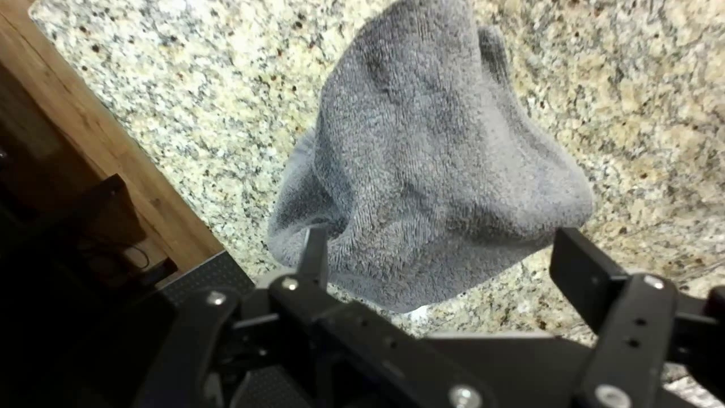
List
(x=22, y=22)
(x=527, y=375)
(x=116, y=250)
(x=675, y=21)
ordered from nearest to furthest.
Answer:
1. (x=527, y=375)
2. (x=675, y=21)
3. (x=22, y=22)
4. (x=116, y=250)

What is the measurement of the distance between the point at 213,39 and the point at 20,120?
1.322 meters

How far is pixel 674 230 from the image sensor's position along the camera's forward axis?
41.9 cm

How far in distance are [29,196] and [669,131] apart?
1.720 m

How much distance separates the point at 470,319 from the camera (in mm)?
465

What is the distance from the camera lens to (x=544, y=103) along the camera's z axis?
1.231 ft

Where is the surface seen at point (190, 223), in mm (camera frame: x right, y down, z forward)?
(-597, 63, 1421)

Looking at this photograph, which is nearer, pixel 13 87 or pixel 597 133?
pixel 597 133

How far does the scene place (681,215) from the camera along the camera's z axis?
16.24 inches

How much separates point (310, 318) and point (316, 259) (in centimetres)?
3.6

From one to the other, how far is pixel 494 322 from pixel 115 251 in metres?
1.428

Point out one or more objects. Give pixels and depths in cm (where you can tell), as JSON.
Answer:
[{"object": "wooden floor", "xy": [141, 175], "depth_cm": 135.5}, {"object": "towel", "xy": [418, 152]}, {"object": "speckled stone counter", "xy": [199, 114], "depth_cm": 38.8}]

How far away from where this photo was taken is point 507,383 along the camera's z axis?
83 millimetres

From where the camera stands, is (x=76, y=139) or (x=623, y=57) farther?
(x=76, y=139)

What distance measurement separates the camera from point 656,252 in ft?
1.407

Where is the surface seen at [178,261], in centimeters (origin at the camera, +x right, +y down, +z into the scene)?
(-66.4, 20.1, 147.9)

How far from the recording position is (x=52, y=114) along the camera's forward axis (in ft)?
4.201

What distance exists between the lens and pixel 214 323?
9.9 cm
